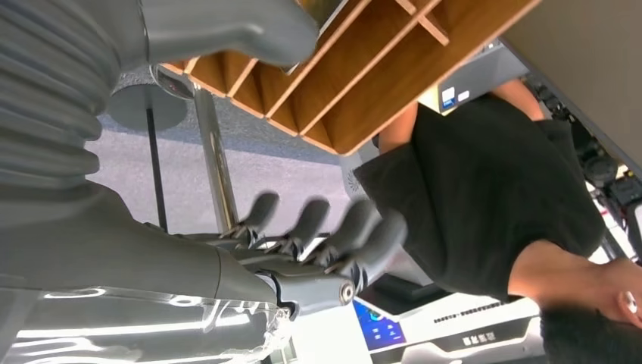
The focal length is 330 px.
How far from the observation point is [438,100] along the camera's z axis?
1.424 ft

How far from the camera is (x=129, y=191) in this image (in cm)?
165.8

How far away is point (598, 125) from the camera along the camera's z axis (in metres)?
0.15
